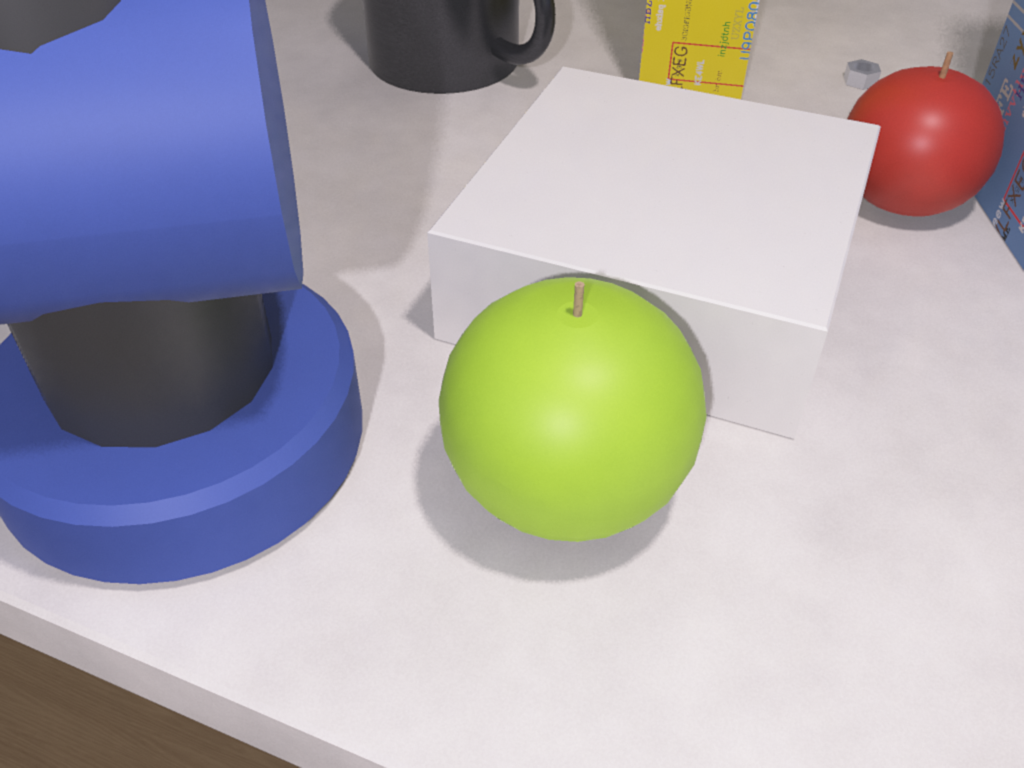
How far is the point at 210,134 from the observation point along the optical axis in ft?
0.66

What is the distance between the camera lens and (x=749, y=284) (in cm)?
30.1

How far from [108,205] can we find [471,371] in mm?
98

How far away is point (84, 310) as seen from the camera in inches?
9.23

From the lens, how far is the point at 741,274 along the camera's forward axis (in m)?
0.30

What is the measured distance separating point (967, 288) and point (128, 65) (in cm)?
32.0

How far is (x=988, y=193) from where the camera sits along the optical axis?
41.4 centimetres

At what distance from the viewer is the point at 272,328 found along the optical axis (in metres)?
0.31

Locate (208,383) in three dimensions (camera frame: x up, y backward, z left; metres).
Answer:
(0.000, -0.265, 0.085)

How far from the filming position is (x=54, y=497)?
256 mm

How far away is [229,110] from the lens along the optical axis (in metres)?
0.20

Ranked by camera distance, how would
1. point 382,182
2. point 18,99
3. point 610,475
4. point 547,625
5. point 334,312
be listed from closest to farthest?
point 18,99 → point 610,475 → point 547,625 → point 334,312 → point 382,182

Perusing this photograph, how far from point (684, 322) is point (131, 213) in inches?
6.70

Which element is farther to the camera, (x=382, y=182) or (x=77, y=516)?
(x=382, y=182)

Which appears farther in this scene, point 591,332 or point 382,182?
point 382,182

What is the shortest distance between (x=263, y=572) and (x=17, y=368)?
100 mm

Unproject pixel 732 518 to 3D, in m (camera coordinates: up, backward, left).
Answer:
(-0.042, -0.296, -0.069)

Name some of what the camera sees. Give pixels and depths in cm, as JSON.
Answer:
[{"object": "box", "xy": [670, 225], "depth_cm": 32.4}]
